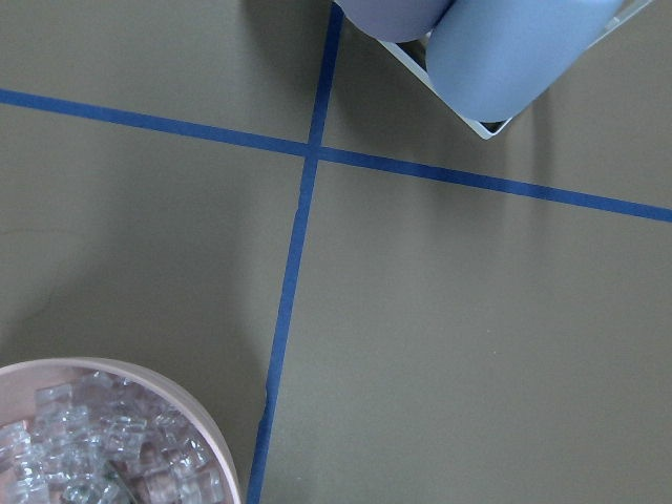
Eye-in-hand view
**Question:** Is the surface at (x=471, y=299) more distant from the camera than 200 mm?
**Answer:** yes

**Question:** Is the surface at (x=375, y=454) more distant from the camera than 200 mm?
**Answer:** yes

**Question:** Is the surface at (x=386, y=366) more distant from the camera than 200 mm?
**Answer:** yes

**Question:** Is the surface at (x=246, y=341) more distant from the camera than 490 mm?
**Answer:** no

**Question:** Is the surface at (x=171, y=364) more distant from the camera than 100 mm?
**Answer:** yes

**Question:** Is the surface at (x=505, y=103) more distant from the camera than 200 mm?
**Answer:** yes

